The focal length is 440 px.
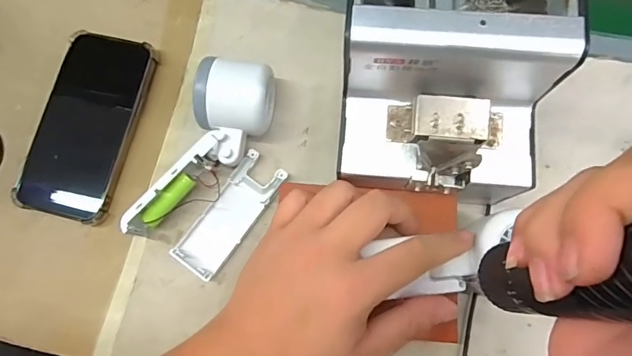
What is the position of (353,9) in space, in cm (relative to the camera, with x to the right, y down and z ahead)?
(2.0, -9.0, 23.7)

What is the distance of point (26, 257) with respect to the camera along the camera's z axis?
1.212ft

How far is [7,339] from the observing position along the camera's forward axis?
1.140 ft

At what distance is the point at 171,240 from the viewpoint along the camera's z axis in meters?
0.361

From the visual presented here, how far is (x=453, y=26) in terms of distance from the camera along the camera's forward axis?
0.233 meters

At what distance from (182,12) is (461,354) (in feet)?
1.219

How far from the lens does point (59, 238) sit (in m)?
0.367

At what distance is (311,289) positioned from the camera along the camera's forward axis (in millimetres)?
250

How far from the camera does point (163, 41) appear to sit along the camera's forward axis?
0.403m

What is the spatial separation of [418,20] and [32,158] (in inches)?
13.22

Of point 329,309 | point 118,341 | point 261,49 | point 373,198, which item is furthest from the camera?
point 261,49

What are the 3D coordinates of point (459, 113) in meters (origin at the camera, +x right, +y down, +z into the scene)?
(0.086, -0.039, 0.265)

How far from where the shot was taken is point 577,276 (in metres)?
0.133

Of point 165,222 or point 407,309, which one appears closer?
point 407,309

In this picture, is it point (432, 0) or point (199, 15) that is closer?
point (432, 0)

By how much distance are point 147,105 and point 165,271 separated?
0.473 feet

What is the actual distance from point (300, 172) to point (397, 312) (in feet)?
0.484

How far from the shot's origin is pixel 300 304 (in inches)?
9.82

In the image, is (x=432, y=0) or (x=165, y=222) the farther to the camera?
(x=165, y=222)

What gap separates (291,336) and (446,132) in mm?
149

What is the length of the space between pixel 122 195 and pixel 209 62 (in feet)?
0.442

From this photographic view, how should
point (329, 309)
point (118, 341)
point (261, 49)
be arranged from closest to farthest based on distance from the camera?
point (329, 309) → point (118, 341) → point (261, 49)

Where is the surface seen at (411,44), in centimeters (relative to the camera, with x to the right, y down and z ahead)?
(5.2, -7.2, 23.8)
